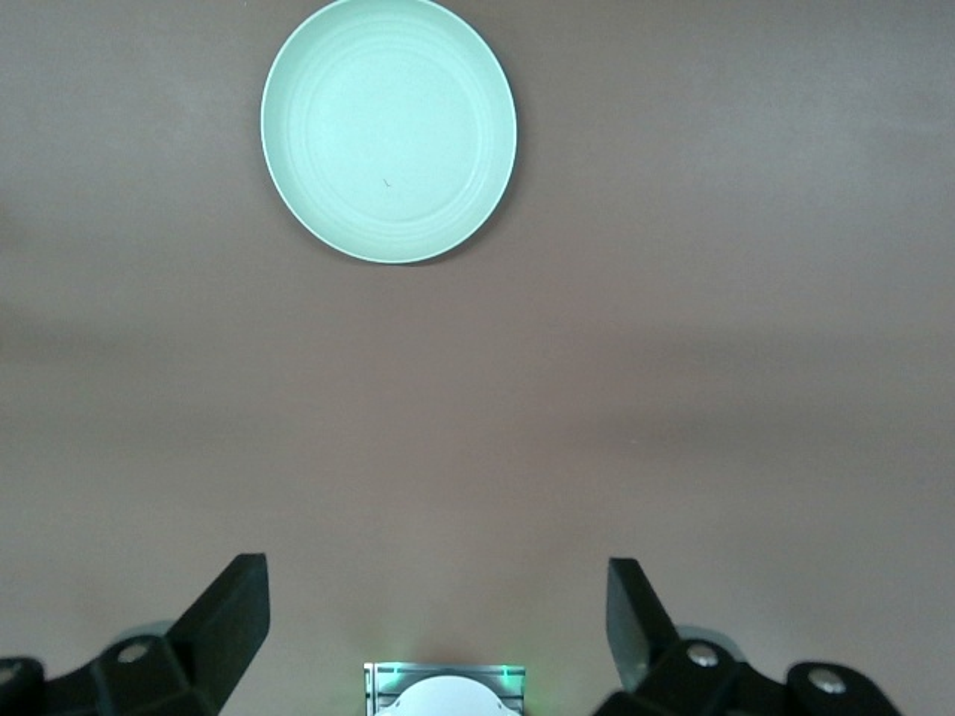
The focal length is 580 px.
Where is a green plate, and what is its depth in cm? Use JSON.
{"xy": [387, 130], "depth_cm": 52.9}
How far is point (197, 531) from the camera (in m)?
0.643
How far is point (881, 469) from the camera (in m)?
0.623
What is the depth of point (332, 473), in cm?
62.4
